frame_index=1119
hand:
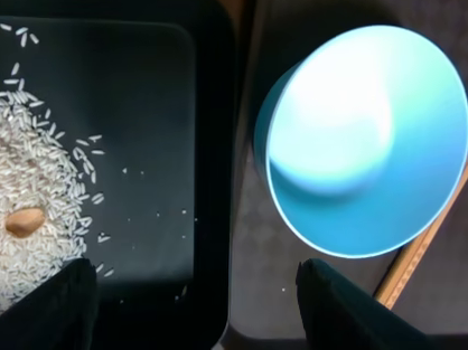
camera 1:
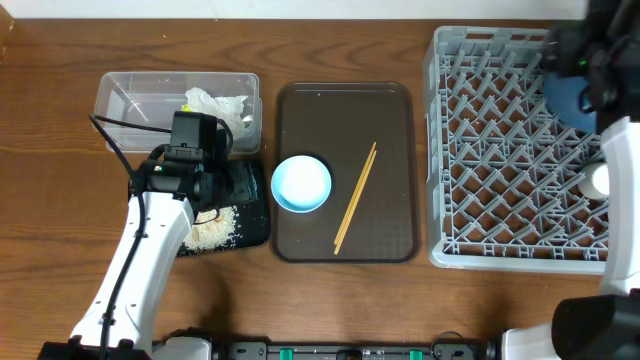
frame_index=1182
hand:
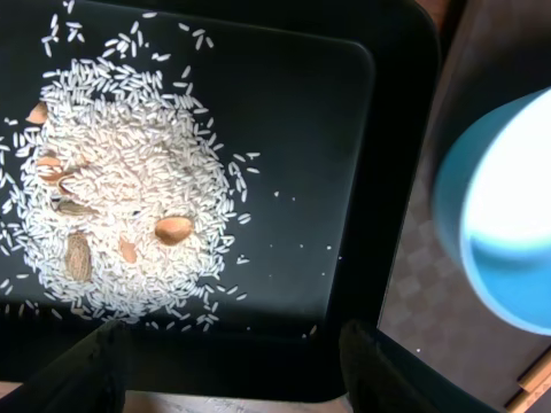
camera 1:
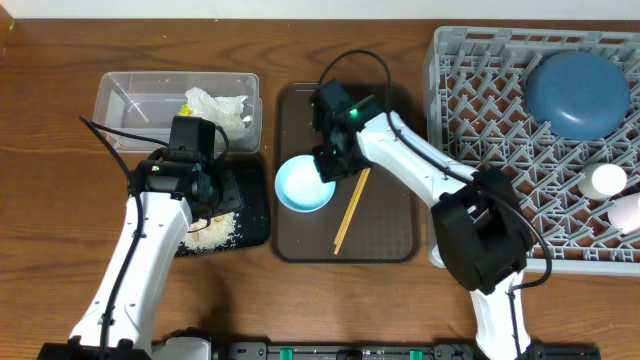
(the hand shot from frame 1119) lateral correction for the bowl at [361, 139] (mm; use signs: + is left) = -107
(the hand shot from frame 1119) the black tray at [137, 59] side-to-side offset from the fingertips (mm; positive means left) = 31
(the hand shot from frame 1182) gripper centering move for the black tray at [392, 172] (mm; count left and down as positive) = (-74, -11)
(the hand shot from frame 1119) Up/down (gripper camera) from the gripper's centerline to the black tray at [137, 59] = up
